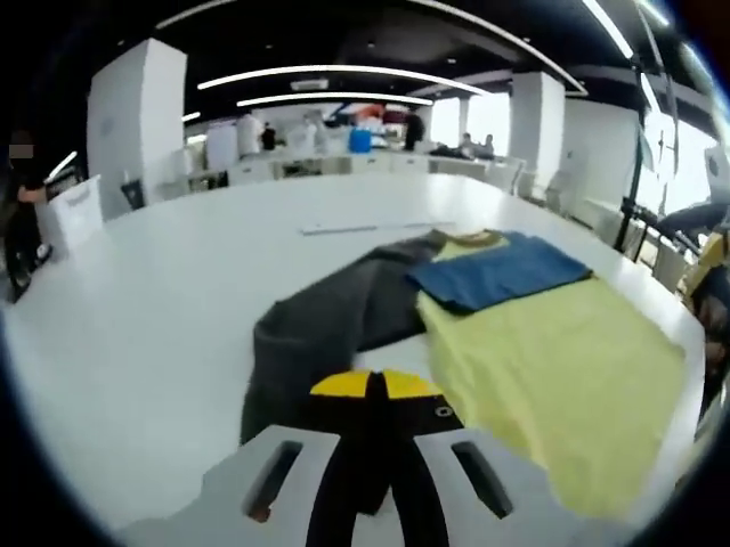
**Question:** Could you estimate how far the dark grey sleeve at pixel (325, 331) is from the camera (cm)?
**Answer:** 19.5

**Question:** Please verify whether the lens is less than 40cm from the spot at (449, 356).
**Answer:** Yes

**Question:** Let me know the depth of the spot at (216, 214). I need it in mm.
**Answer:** 493

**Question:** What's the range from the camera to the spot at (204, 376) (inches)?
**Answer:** 5.6

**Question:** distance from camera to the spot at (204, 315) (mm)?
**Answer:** 202

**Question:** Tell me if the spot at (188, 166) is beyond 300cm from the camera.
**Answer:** No

